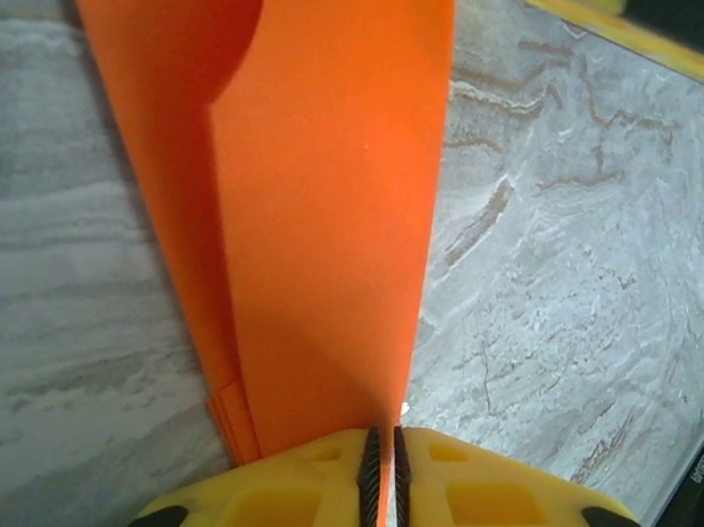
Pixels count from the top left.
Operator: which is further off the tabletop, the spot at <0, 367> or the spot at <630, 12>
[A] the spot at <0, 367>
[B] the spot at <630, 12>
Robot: B
